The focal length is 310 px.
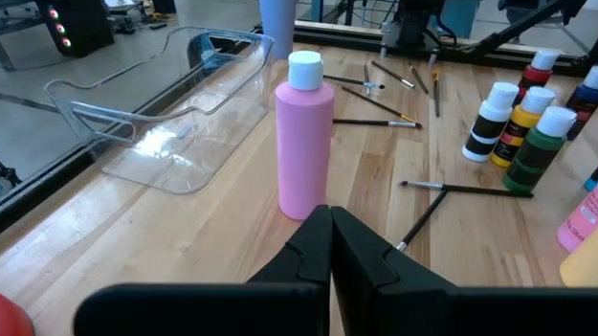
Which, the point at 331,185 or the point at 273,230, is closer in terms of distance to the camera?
the point at 273,230

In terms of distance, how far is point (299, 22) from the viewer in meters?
0.88

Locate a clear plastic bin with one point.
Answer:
(176, 102)

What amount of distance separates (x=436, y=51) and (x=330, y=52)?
0.23m

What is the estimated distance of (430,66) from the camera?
654mm

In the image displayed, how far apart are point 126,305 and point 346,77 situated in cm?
61.4

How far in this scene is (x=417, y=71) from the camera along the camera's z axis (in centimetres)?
63.6

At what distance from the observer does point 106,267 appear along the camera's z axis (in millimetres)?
277

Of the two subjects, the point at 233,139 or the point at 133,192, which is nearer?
the point at 133,192

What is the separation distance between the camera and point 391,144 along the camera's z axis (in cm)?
43.3

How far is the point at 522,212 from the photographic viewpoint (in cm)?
33.5

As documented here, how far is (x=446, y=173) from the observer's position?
38.4cm

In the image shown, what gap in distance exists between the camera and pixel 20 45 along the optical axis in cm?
300.9

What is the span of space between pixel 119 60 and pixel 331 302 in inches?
131.45

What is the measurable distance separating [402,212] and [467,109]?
0.941 ft

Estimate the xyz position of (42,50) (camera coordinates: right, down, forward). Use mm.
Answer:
(-2455, -1127, 2978)

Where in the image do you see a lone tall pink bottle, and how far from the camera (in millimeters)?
(304, 139), 261 millimeters

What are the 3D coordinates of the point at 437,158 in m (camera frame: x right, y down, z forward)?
(0.184, -0.013, 0.409)
